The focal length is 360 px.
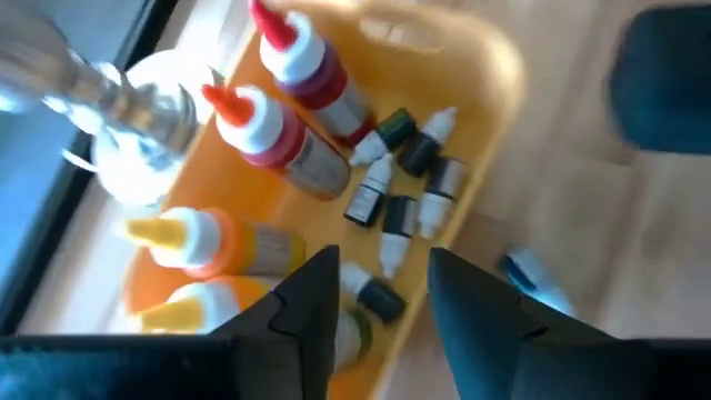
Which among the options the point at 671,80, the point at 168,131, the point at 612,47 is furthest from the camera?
the point at 168,131

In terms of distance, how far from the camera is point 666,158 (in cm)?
19.0

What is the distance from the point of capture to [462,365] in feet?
0.27

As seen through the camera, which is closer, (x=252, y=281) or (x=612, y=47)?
(x=252, y=281)

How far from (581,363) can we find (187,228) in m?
0.15

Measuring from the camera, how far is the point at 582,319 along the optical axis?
185 mm

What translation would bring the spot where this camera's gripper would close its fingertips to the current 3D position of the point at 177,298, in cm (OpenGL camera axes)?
(-8.3, -1.9, -3.4)

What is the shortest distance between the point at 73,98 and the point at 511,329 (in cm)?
27.1

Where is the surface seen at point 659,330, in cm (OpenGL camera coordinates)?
(14.7, -6.2, -17.3)

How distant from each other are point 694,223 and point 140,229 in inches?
10.19

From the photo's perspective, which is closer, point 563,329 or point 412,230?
point 563,329

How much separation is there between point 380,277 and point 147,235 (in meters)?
0.13

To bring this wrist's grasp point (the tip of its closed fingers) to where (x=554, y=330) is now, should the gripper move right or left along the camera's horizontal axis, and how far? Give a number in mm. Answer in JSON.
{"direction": "right", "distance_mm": 23}

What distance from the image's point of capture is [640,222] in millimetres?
187

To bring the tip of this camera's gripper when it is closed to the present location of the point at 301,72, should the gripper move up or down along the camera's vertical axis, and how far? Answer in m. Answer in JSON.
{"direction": "up", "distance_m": 0.082}

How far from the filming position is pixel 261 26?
0.16 meters

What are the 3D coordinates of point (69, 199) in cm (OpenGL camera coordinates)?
(-27.1, 0.4, -33.3)

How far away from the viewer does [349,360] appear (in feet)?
0.59

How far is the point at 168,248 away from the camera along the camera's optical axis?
0.15 m

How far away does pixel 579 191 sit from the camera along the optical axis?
0.20 metres

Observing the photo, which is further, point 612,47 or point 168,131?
point 168,131

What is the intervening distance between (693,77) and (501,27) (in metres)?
0.15

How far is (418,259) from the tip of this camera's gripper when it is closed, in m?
0.11

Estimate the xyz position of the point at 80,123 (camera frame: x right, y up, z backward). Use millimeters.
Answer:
(-186, 53, -238)

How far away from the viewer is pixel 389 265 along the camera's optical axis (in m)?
0.22

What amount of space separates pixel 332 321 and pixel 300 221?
16.1cm

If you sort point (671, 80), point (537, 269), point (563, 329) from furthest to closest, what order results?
point (537, 269) → point (671, 80) → point (563, 329)
